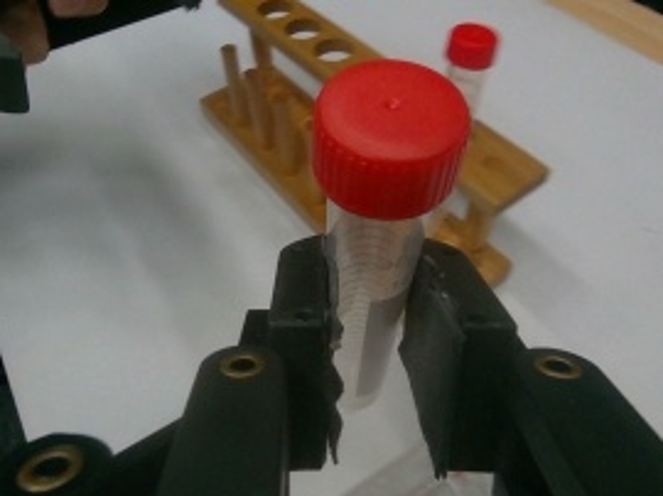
[INFO] the red cap located at (475,40) physical width (centimeters): 1.8
